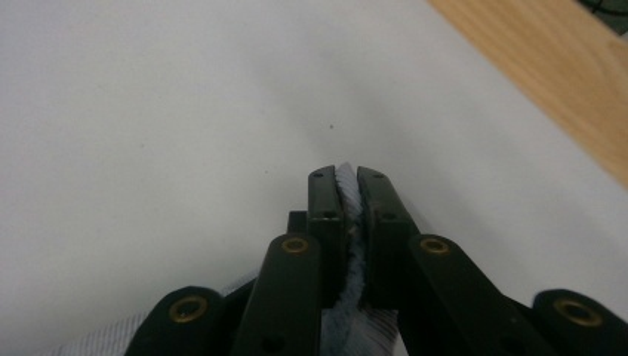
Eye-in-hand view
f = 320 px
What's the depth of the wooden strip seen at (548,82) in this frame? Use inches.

Roughly 7.0 inches

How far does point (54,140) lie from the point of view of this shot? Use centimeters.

Roughly 13.1 centimeters

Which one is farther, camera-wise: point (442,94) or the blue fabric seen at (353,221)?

Point (442,94)

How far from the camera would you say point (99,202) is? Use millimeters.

Roughly 124 millimeters

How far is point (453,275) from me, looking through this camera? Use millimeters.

Roughly 62 millimeters

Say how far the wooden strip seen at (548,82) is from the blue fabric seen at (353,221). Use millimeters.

Roughly 162 millimeters

